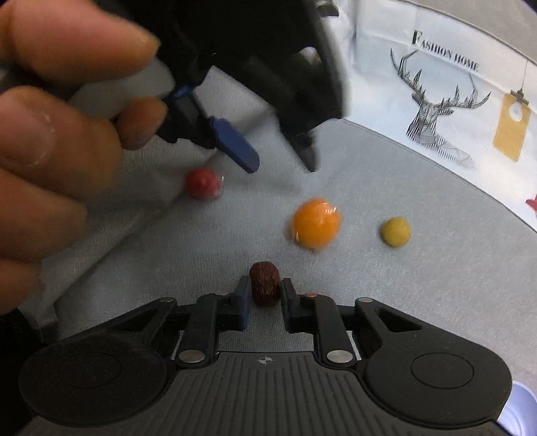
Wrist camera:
the orange fruit seen at column 315, row 224 width estimate (m) = 0.036
the orange fruit seen at column 315, row 224 camera distance (m) = 0.183
the small red fruit seen at column 204, row 183_width (m) = 0.036
the wrinkled red date seen at column 265, row 279/the small red fruit seen at column 204, row 183 closer to camera = wrinkled red date
